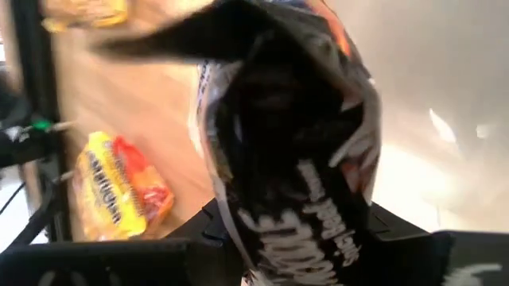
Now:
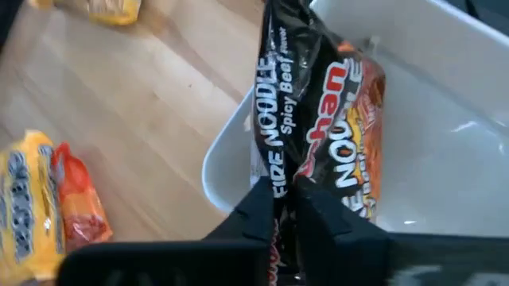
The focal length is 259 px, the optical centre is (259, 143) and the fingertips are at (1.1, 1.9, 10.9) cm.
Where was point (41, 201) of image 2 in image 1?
[117, 183]
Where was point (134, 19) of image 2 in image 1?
[127, 15]
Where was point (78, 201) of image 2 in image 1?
[141, 177]
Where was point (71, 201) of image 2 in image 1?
[136, 178]
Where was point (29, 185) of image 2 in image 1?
[105, 173]
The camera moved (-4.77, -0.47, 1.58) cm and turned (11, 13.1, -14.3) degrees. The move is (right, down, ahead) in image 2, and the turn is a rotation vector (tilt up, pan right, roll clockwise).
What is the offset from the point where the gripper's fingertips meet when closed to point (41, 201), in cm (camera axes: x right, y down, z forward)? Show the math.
In image 1: (117, 183)
Lens distortion: small
Corrected for the turn = (117, 183) rotated by (-11, -13.1, 14.3) degrees = (5, 194)
Disparity in x = 5 - 41 = -36 px
Pixels from centre = 5 - 259 = -254 px
Depth = (focal length × move right - pixels from centre × move ahead) / disparity = (259 × (-4.77) - (-254) × 1.58) / (-36) = (-1235.43 - (-401.32)) / (-36) = -834.11 / (-36) = 23.2 cm
Right of the camera ≈ -19.8 cm
Down from the camera ≈ 5.3 cm
Offset = (right, down, depth) - fingertips = (-19.8, 5.3, 23.2) - (1.1, 1.9, 10.9) = (-20.9, 3.4, 12.3) cm
Between the fingers? no
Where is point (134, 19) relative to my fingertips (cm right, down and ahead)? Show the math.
In image 1: (127, 15)
Lens distortion: small
Corrected for the turn = (127, 15) rotated by (-11, -13.1, 14.3) degrees = (92, 23)
Disparity in x = 92 - 134 = -42 px
Pixels from centre = 92 - 259 = -167 px
Depth = (focal length × move right - pixels from centre × move ahead) / disparity = (259 × (-4.77) - (-167) × 1.58) / (-42) = (-1235.43 - (-263.86)) / (-42) = -971.57 / (-42) = 23.1 cm
Right of the camera ≈ -11.4 cm
Down from the camera ≈ -11.3 cm
Offset = (right, down, depth) - fingertips = (-11.4, -11.3, 23.1) - (1.1, 1.9, 10.9) = (-12.5, -13.2, 12.2) cm
Between the fingers? no
